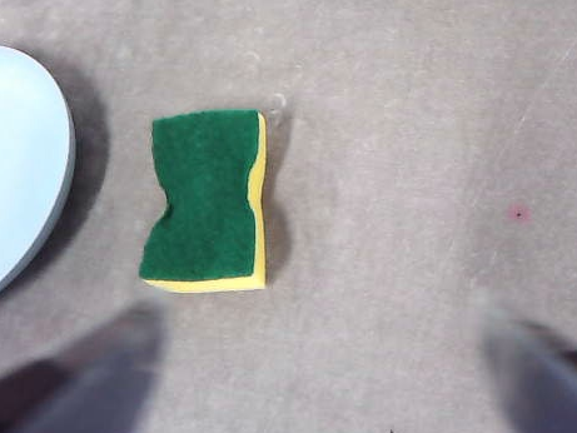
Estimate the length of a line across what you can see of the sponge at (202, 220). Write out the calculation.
Actual size ≈ 10.3 cm
Endpoints: (202, 292), (204, 111)
Size in the image = √((204 − 202)² + (292 − 111)²) = 181 px
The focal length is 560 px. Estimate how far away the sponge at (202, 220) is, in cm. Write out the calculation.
Depth = focal length × actual size ÷ size in the image = 560 × 10.3 ÷ 181 = 31.9 cm
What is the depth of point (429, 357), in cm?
29.2
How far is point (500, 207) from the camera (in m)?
0.31
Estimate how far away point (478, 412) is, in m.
0.28
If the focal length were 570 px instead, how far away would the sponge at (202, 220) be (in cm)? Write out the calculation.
Depth = focal length × actual size ÷ size in the image = 570 × 10.3 ÷ 181 = 32.4 cm
